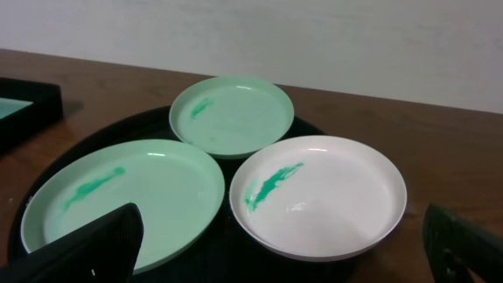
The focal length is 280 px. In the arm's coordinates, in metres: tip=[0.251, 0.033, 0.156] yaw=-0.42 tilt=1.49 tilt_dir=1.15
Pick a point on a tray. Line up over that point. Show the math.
Tray: pixel (226, 258)
Spot straight below the gripper: below the image
Offset right in the image: about -0.042 m
Offset up in the image: about 0.105 m
Image right, in the arm's axes = (cos(yaw), sin(yaw)) = (cos(-0.42), sin(-0.42)) = (0.913, -0.408)
Image up, in the arm's axes = (-sin(yaw), cos(yaw)) = (0.408, 0.913)
Move = offset right * image right + offset up * image up = -0.042 * (0.913, -0.408) + 0.105 * (0.408, 0.913) = (0.004, 0.113) m
New position = tip + move = (0.251, 0.033) + (0.004, 0.113) = (0.255, 0.146) m
Distance to move = sqrt(0.004^2 + 0.113^2) = 0.113 m
Lined up to begin with (within 0.02 m)? 0.113 >= 0.02, so no
